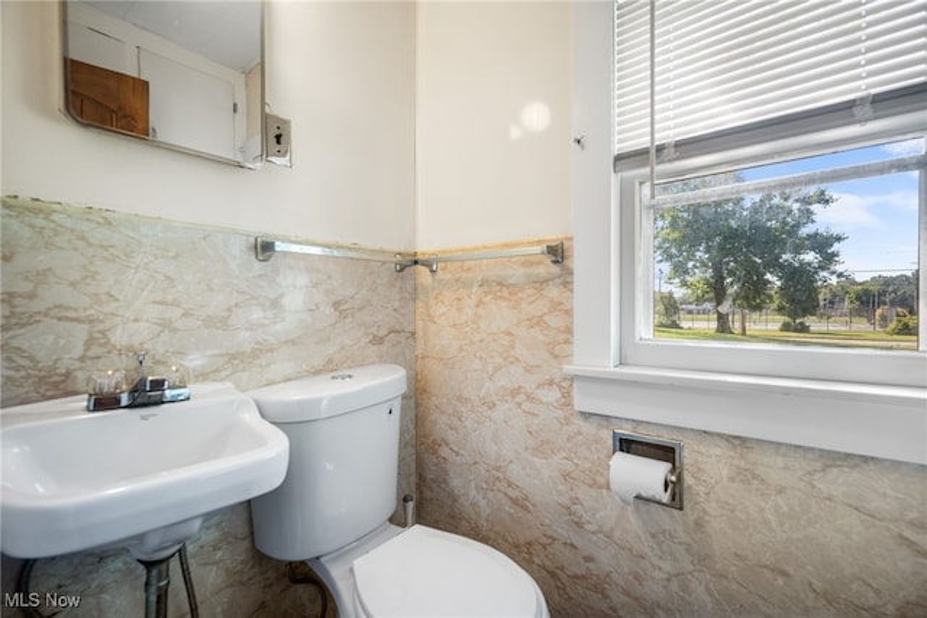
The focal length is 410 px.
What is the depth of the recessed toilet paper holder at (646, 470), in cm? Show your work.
Endpoints: (613, 430), (682, 510)
Real span ≈ 25.5 cm
Span in pixels = √((682 - 613)² + (510 - 430)²) = 106 px
Depth = focal length × real span / span in pixels = 410 × 25.5 / 106 = 98.6 cm
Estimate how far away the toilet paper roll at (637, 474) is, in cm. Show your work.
Endpoints: (608, 477), (673, 477)
Real span ≈ 14.7 cm
Span in pixels = 673 - 608 = 65 px
Depth = focal length × real span / span in pixels = 410 × 14.7 / 65 = 92.7 cm
